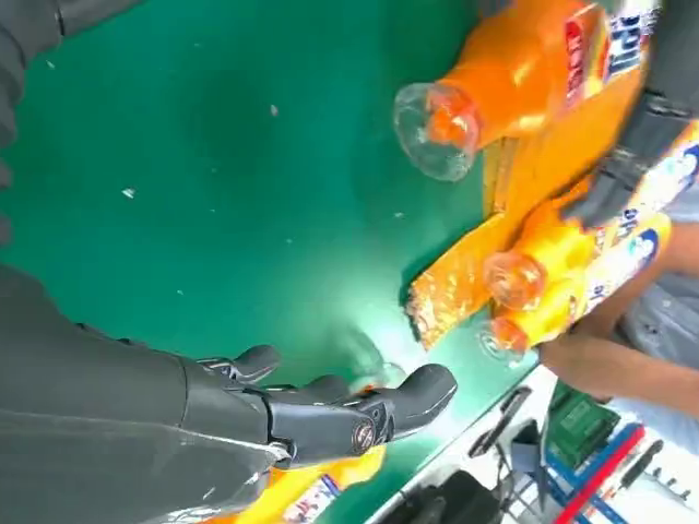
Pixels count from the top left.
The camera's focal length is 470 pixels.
Input: If you measured from the camera, how much farther would the spot at pixel (492, 340) be than the spot at pixel (514, 79) in centimeters? Roughly is fine. Digits only.
Output: 26
Input: Camera-wise, the spot at pixel (611, 418) or the spot at pixel (556, 357), which is closer?
Output: spot at pixel (556, 357)
Input: between the spot at pixel (570, 251) and the spot at pixel (570, 23) which is further from camera
Output: spot at pixel (570, 251)
Input: Estimate the camera's range to the spot at pixel (582, 357). (in centimeters) Roughly is fine. Digits only.
Output: 71
Input: What's the straight distance from the spot at pixel (611, 418) over to the spot at pixel (556, 357) in centimeters? Roughly is fine. Digits only.
Output: 221
Input: Estimate the real-world distance between the spot at pixel (492, 340) and the spot at pixel (514, 79). (in centimeters) Roughly is fine. Digits only.
Output: 34
